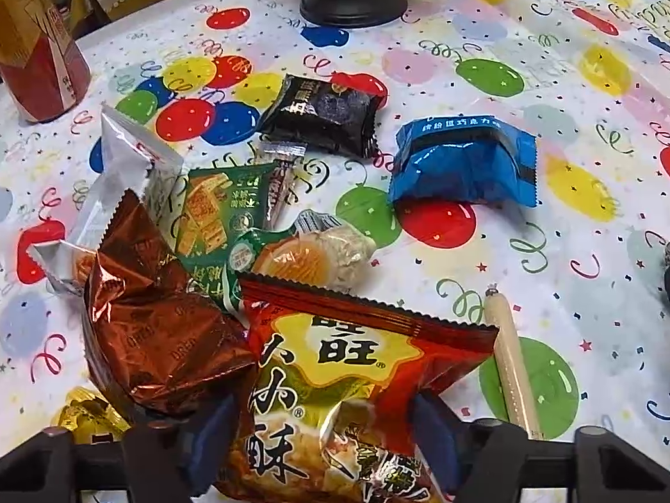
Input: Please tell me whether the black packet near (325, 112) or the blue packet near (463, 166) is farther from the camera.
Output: The black packet
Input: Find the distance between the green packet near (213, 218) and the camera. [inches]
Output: Approx. 9.5 in
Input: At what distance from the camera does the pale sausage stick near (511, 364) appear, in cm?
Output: Approx. 19.8 cm
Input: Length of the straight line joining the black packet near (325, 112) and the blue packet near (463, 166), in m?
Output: Approx. 0.090 m
